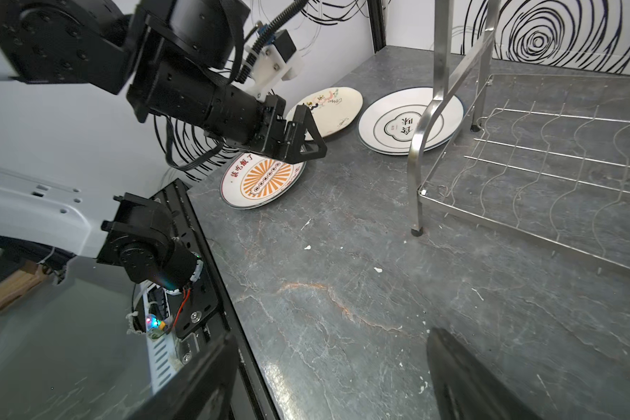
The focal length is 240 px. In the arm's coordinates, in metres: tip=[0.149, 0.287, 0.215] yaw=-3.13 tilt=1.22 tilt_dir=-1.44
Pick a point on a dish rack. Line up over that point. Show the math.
Dish rack: pixel (565, 173)
Going straight down, the gripper lands at: (393, 395)
Offset right in the picture ≈ 0.276 m
Offset up in the picture ≈ 0.218 m
Picture right, in the arm's axes = (cos(yaw), sin(yaw)) = (cos(-3.13), sin(-3.13)) = (-1.000, -0.012)
Picture up, in the arm's axes = (-sin(yaw), cos(yaw)) = (0.012, -1.000)
Move = offset right × picture right + offset up × picture up = 0.276 × (-1.000, -0.012) + 0.218 × (0.012, -1.000) = (-0.273, -0.221) m
Goal = tip + move = (0.149, 0.287) + (-0.273, -0.221) = (-0.124, 0.066) m
Distance to move = √((-0.273)² + (-0.221)²) = 0.351 m
Lined up before moving (within 0.02 m)? 0.351 ≥ 0.02, so no
